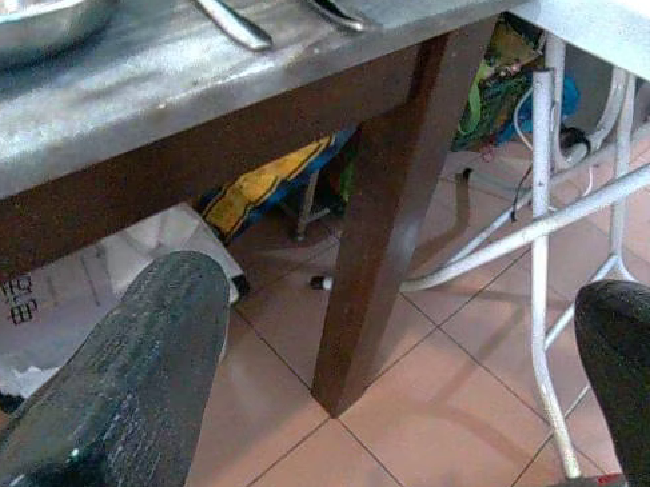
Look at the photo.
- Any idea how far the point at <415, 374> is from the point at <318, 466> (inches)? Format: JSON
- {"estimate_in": 9.4}
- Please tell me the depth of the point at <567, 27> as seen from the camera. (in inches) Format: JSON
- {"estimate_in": 15.5}
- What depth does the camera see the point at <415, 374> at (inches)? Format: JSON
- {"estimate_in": 37.8}
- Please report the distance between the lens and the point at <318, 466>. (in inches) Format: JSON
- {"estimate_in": 33.3}
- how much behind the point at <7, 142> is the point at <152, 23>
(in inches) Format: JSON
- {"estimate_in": 2.2}
